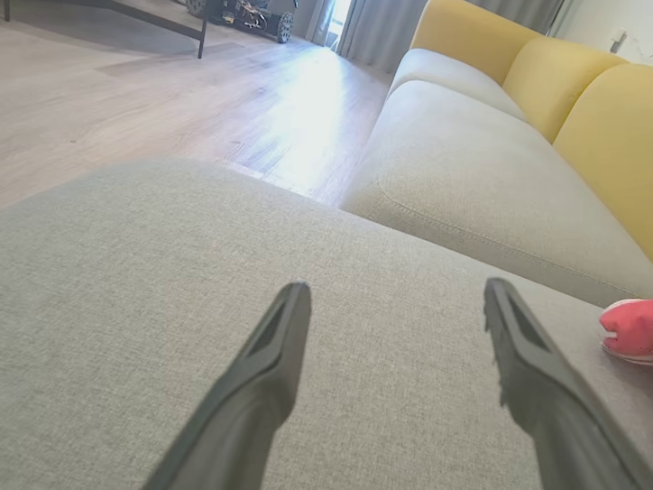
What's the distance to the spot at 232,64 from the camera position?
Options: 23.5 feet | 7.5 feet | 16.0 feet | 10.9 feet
7.5 feet
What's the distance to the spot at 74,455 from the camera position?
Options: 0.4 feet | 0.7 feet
0.7 feet
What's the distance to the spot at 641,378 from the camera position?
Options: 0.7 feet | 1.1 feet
1.1 feet
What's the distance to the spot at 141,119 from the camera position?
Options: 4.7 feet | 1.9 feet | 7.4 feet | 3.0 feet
4.7 feet
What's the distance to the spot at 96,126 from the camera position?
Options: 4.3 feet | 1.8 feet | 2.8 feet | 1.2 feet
4.3 feet
